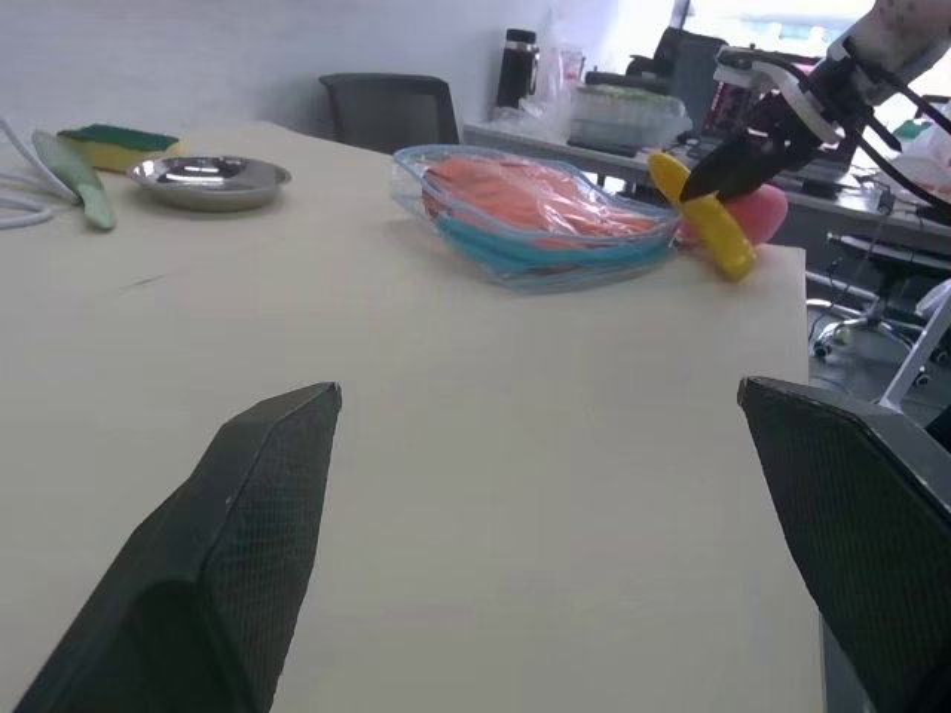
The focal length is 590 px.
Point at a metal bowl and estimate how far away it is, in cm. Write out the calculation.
Location: (156, 174)
Edges: (140, 184), (283, 184)
Apparent span = 283 - 140 = 143 px
Physical span ≈ 12.3 cm
Depth = focal length · physical span / apparent span = 590 · 12.3 / 143 = 50.7 cm
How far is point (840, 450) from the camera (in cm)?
7.4
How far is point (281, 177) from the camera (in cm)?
56.0
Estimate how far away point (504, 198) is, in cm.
48.2
